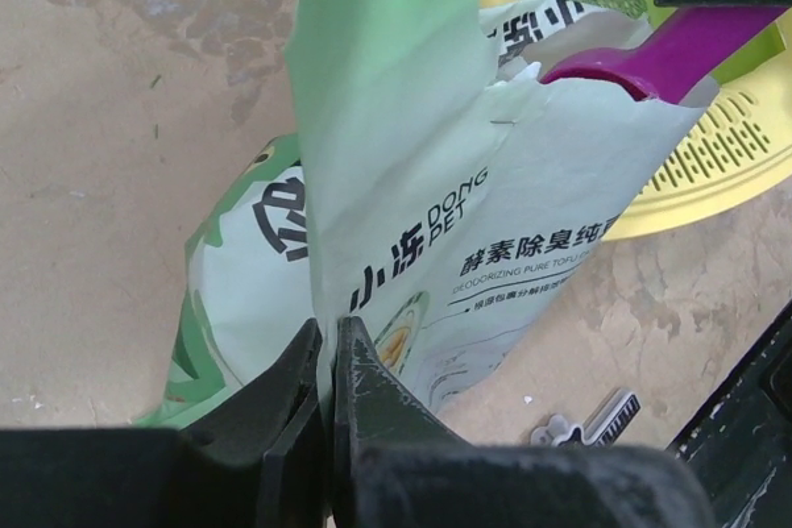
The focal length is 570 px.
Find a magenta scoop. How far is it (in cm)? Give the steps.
Location: (663, 67)
Edges: (657, 28), (686, 95)
Apparent size = √((686 − 657)² + (95 − 28)²) = 73 px
Physical size ≈ 2.6 cm
Distance from the camera = focal length × physical size ÷ apparent size = 570 × 2.6 ÷ 73 = 20.3 cm
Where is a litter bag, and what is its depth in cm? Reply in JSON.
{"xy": [476, 169], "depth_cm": 17.2}
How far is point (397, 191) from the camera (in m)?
0.144
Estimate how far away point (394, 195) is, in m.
0.143
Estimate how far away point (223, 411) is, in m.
0.084
